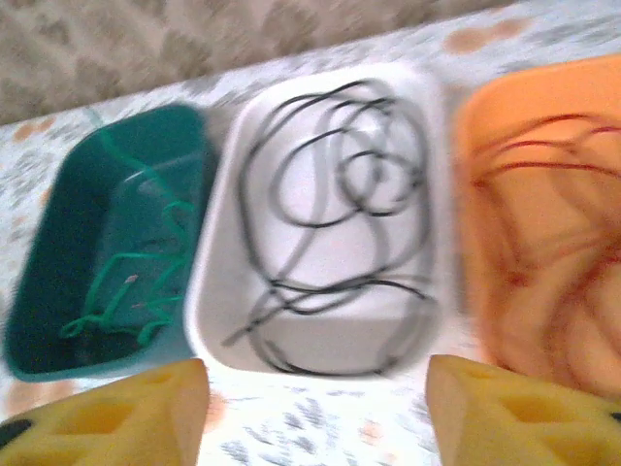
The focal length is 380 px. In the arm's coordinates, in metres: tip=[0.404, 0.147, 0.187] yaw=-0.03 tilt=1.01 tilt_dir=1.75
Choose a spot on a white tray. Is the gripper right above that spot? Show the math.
White tray: at (343, 339)
Going straight down, the gripper lands at: (403, 424)
Offset right in the image ≈ -0.035 m
Offset up in the image ≈ 0.056 m
Image right, in the arm's axes = (cos(yaw), sin(yaw)) = (cos(-0.03), sin(-0.03)) = (1.000, -0.030)
Image up, in the arm's axes = (-sin(yaw), cos(yaw)) = (0.030, 1.000)
Move = offset right * image right + offset up * image up = -0.035 * (1.000, -0.030) + 0.056 * (0.030, 1.000) = (-0.033, 0.057) m
Goal = tip + move = (0.404, 0.147) + (-0.033, 0.057) = (0.371, 0.204) m
Length of the move = sqrt((-0.033)^2 + 0.057^2) = 0.066 m
Lined up (within 0.02 m)? 0.066 >= 0.02, so no
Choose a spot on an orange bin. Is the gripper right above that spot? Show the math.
Orange bin: at (538, 135)
Going straight down, the gripper lands at: (403, 424)
Offset right in the image ≈ 0.127 m
Offset up in the image ≈ 0.190 m
Image right, in the arm's axes = (cos(yaw), sin(yaw)) = (cos(-0.03), sin(-0.03)) = (1.000, -0.030)
Image up, in the arm's axes = (-sin(yaw), cos(yaw)) = (0.030, 1.000)
Move = offset right * image right + offset up * image up = 0.127 * (1.000, -0.030) + 0.190 * (0.030, 1.000) = (0.133, 0.186) m
Goal = tip + move = (0.404, 0.147) + (0.133, 0.186) = (0.537, 0.333) m
Length of the move = sqrt(0.133^2 + 0.186^2) = 0.229 m
Lined up (within 0.02 m)? 0.229 >= 0.02, so no
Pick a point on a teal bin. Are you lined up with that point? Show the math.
Teal bin: at (111, 257)
Going straight down, the gripper lands at: (403, 424)
Offset right in the image ≈ -0.264 m
Offset up in the image ≈ 0.155 m
Image right, in the arm's axes = (cos(yaw), sin(yaw)) = (cos(-0.03), sin(-0.03)) = (1.000, -0.030)
Image up, in the arm's axes = (-sin(yaw), cos(yaw)) = (0.030, 1.000)
Move = offset right * image right + offset up * image up = -0.264 * (1.000, -0.030) + 0.155 * (0.030, 1.000) = (-0.259, 0.163) m
Goal = tip + move = (0.404, 0.147) + (-0.259, 0.163) = (0.145, 0.310) m
Length of the move = sqrt((-0.259)^2 + 0.163^2) = 0.306 m
Lined up (within 0.02 m)? 0.306 >= 0.02, so no
